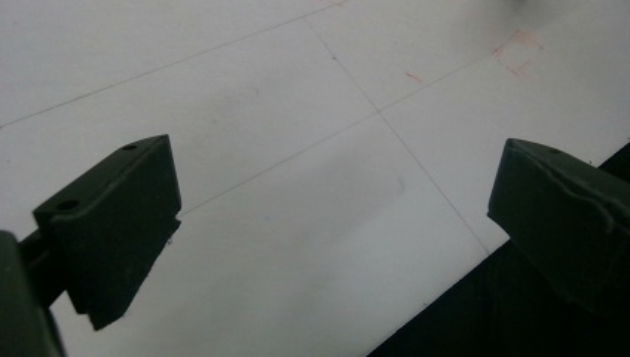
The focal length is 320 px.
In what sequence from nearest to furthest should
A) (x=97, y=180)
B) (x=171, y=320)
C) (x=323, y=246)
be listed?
(x=97, y=180) < (x=171, y=320) < (x=323, y=246)

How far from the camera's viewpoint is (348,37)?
8.98 inches

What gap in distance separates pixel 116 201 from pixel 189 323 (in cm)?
10.3

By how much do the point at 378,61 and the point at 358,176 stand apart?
0.294ft

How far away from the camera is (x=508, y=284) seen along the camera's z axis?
0.174m

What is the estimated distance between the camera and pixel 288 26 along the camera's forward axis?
0.738 ft

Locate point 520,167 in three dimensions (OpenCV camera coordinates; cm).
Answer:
(5.1, -0.3, 7.8)

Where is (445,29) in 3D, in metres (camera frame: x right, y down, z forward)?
(0.101, -0.114, 0.245)

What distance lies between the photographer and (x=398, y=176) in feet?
0.627

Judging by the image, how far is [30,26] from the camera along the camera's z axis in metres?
0.196

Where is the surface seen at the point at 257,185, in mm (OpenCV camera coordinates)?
(-30, 4, 176)

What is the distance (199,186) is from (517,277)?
180 millimetres

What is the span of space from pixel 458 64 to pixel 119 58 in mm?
228

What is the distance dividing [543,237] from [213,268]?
134 millimetres

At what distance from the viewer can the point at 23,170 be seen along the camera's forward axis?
6.33 inches

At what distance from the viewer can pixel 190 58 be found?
0.203 m

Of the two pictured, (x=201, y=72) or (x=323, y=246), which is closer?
(x=323, y=246)

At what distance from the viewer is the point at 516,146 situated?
0.079 metres

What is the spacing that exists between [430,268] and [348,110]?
4.11 inches

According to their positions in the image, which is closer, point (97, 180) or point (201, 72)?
point (97, 180)

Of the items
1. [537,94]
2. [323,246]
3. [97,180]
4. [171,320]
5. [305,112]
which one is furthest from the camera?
[537,94]

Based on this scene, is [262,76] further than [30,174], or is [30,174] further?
[262,76]

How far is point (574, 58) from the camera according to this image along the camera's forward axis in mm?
253
